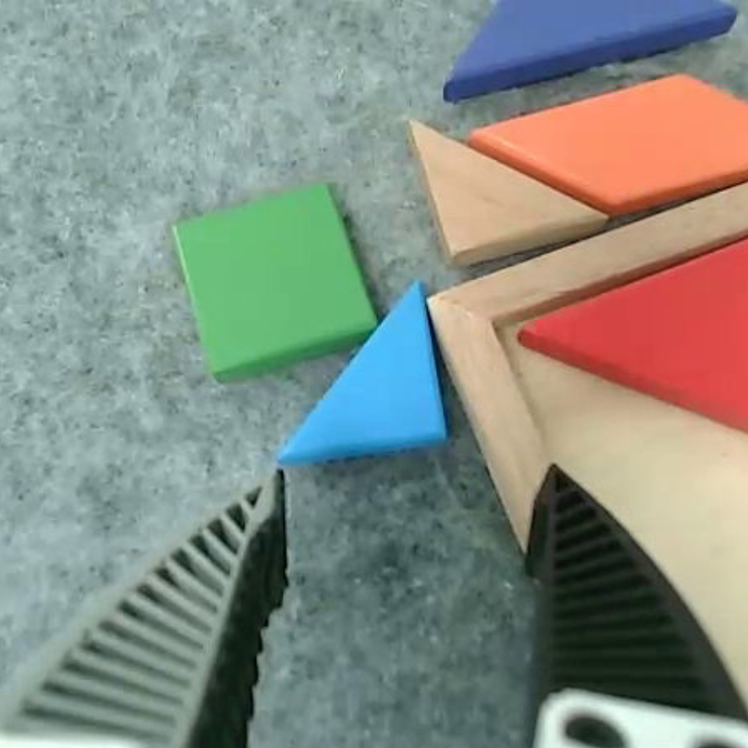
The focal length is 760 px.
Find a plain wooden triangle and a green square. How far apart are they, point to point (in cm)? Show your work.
Plain wooden triangle: at (493, 212), depth ≈ 14.7 cm
Green square: at (269, 265), depth ≈ 14.1 cm
Gap in the image plane ≈ 4.5 cm
Depth gap = 14.7 - 14.1 = 0.6 cm
Total distance = √(gap in the image plane² + depth gap²) = √(4.5² + 0.6²) = 4.5 cm
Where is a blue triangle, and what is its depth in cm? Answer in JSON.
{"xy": [383, 407], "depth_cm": 13.1}
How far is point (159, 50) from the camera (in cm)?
16.0
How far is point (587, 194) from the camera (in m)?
0.151
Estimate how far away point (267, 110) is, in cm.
15.7
